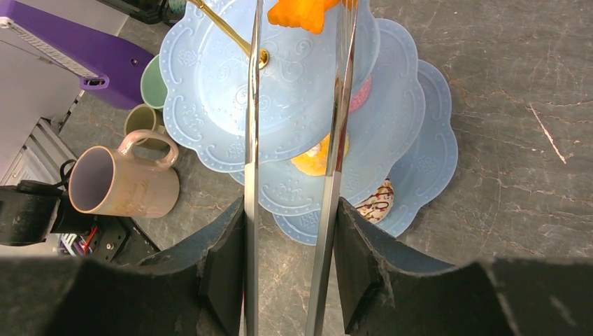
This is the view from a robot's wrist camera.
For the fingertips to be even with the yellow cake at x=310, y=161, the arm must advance 8.6cm.
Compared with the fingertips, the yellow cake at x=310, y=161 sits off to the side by 1.4cm right.
